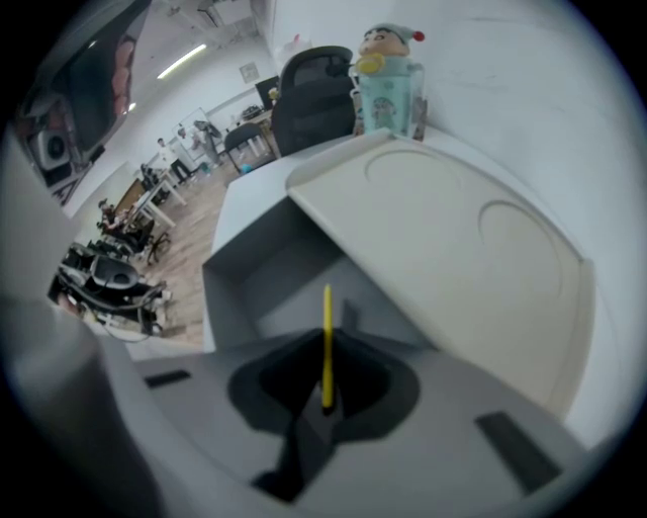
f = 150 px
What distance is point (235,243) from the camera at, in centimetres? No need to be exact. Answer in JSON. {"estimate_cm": 13}
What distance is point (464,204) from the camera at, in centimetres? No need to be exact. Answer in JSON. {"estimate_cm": 8}
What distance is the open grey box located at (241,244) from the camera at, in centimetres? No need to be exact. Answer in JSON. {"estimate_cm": 14}
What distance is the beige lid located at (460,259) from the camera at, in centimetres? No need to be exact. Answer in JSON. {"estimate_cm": 7}
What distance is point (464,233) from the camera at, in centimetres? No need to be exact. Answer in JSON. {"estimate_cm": 7}
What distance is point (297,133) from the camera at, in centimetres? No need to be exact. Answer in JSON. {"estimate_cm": 31}
